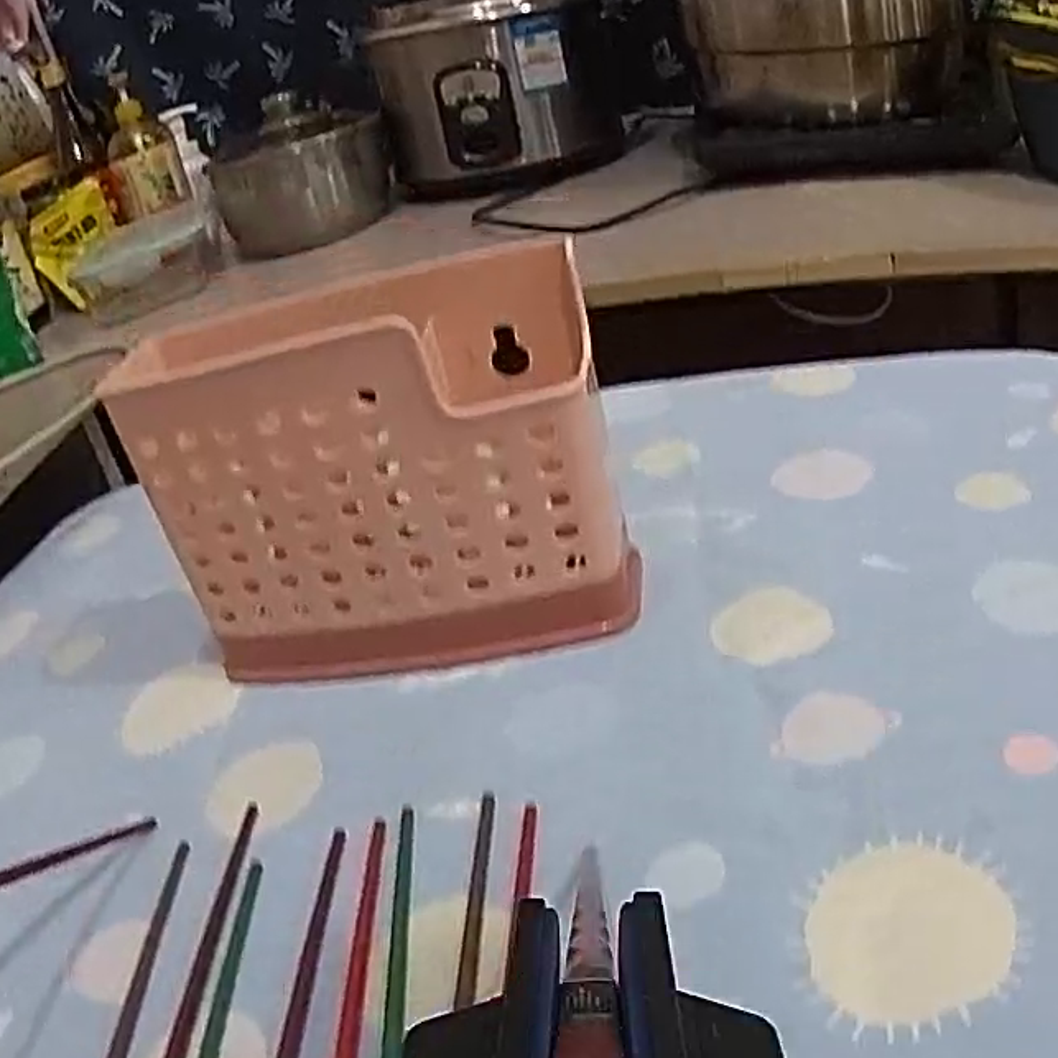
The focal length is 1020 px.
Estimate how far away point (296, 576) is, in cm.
39.9
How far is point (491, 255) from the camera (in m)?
0.36
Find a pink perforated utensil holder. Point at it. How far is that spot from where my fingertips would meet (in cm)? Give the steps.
Where the fingertips would meet: at (600, 963), depth ~ 12.9 cm
Pink perforated utensil holder: at (374, 482), depth ~ 36.0 cm
Forward = object depth - fingertip depth = 36.0 - 12.9 = 23.1 cm
Right of the fingertips ~ -8.0 cm
Down from the fingertips ~ -10.9 cm
Distance = sqrt(forward**2 + right**2 + down**2) = sqrt(23.1**2 + (-8.0)**2 + (-10.9)**2) = 26.8 cm
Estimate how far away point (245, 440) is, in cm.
35.1
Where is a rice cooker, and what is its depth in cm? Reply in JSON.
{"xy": [489, 71], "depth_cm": 81.4}
